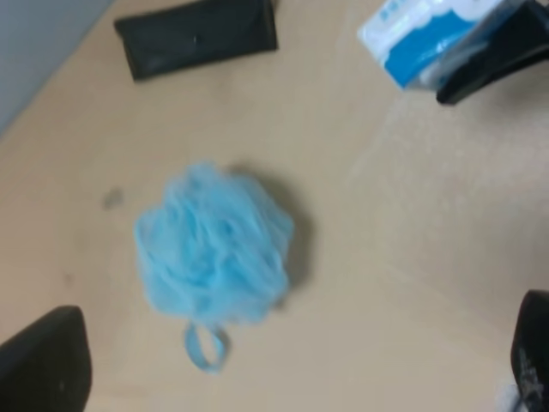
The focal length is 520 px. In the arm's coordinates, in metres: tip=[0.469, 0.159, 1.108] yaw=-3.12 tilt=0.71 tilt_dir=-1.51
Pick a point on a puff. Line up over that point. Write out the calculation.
Puff: at (215, 245)
Going straight down, the gripper lands at: (298, 363)
Offset right in the image ~ -0.063 m
Offset up in the image ~ 0.088 m
Image right, in the arm's axes = (cos(yaw), sin(yaw)) = (cos(-3.12), sin(-3.12)) = (-1.000, -0.022)
Image up, in the arm's axes = (-sin(yaw), cos(yaw)) = (0.022, -1.000)
Move = offset right * image right + offset up * image up = -0.063 * (-1.000, -0.022) + 0.088 * (0.022, -1.000) = (0.065, -0.087) m
New position = tip + move = (0.469, 0.159) + (0.065, -0.087) = (0.534, 0.072) m
Length of the move = sqrt(0.065**2 + (-0.087)**2) = 0.109 m
Lined up before the move (within 0.02 m)? 0.109 >= 0.02, so no
